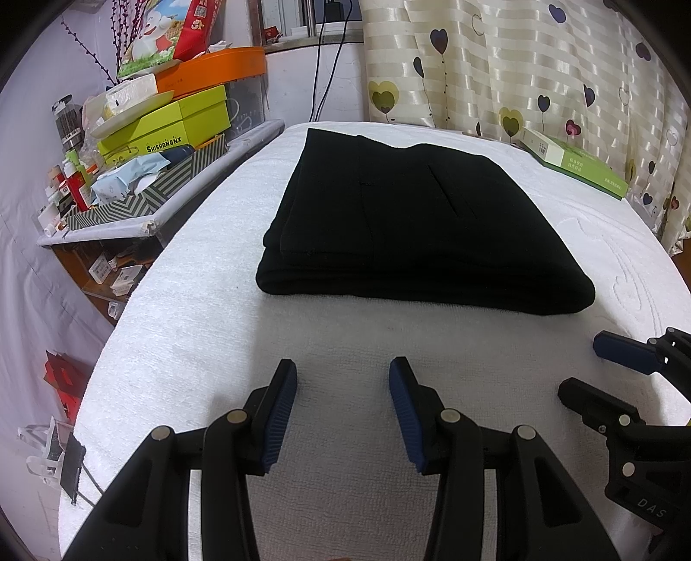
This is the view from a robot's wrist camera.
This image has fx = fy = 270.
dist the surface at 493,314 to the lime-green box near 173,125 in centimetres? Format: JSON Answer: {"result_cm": 48.9}
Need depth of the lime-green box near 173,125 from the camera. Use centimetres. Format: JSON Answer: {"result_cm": 29.9}
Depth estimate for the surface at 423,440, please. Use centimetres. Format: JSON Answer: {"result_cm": 6.8}
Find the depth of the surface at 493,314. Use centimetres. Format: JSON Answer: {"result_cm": 13.9}
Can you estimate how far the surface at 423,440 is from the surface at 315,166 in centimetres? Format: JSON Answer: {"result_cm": 19.5}
